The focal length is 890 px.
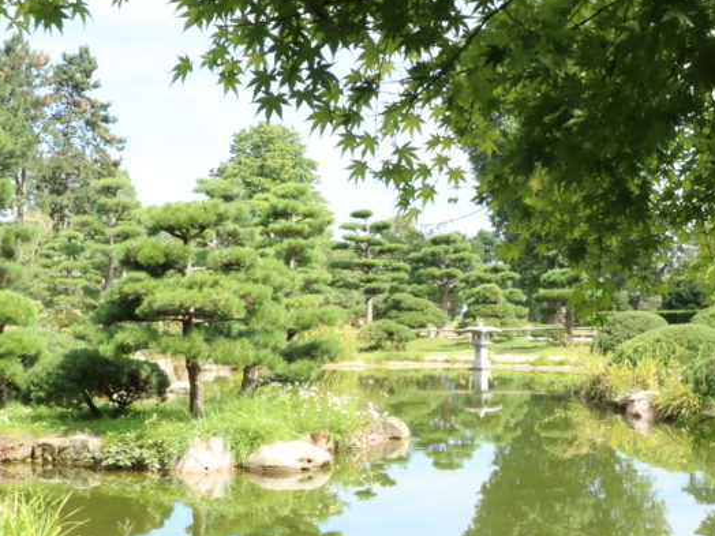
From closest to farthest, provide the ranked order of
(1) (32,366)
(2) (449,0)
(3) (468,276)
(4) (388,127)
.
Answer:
1. (2) (449,0)
2. (4) (388,127)
3. (1) (32,366)
4. (3) (468,276)

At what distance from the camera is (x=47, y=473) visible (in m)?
9.62

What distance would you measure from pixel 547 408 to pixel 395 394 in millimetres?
3559

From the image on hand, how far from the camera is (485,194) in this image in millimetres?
3002

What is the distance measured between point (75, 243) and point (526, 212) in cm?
2225

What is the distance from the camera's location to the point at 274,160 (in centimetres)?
3687

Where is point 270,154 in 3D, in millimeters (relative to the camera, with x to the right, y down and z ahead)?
(-3405, -4541, 37494)

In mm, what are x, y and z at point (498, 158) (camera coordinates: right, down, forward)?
(431, -331, 2706)

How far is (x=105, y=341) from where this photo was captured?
10.8 meters

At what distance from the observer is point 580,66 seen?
91.6 inches

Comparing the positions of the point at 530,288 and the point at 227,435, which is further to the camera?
the point at 530,288

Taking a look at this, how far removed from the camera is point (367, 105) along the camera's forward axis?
2.64m

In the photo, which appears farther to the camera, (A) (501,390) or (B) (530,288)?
(B) (530,288)

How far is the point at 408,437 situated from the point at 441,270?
21.0m

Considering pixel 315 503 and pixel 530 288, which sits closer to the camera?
pixel 315 503

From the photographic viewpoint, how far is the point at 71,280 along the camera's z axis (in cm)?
2412

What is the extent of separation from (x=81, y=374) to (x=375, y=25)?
9208 mm

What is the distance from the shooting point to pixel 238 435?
10050 mm

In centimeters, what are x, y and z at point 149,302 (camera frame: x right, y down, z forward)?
(-230, 40, 1043)

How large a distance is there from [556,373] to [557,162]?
1903 centimetres

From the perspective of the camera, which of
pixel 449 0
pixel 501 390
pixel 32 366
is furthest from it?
pixel 501 390

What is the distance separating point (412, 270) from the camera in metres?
34.3

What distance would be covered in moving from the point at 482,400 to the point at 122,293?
313 inches
